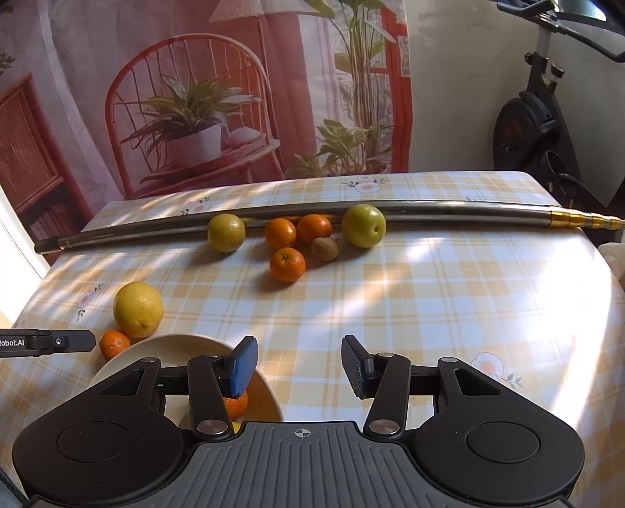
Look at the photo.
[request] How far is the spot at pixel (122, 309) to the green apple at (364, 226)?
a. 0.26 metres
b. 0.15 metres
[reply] a.
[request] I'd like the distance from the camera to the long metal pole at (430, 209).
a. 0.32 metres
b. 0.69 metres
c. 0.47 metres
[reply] a.
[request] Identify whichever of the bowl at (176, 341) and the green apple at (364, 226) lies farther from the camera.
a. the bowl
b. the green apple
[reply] b.
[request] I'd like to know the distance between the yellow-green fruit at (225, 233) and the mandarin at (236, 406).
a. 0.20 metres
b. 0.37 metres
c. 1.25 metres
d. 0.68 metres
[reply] a.
